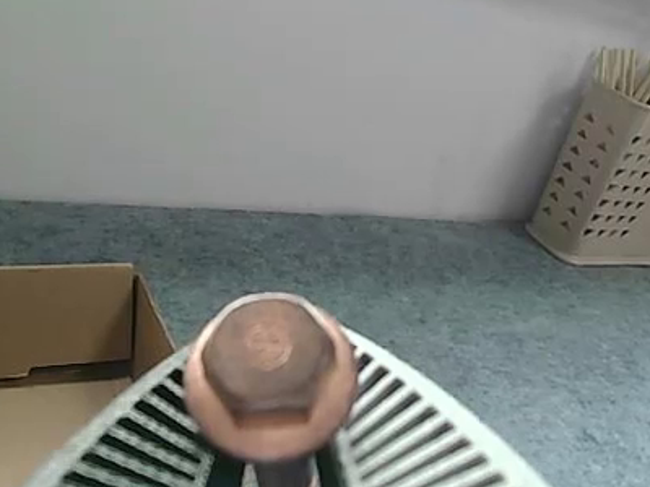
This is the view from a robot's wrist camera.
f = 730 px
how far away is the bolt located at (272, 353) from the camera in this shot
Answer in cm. It's roughly 10.0 cm from the lens.
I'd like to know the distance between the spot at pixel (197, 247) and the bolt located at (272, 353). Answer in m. Just about 0.421 m.
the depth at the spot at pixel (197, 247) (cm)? The camera is 51.2 cm from the spot at pixel (197, 247).
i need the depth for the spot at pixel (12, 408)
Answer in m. Approximately 0.343 m.
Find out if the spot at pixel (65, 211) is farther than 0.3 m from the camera yes
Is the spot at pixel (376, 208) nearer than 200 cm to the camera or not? yes
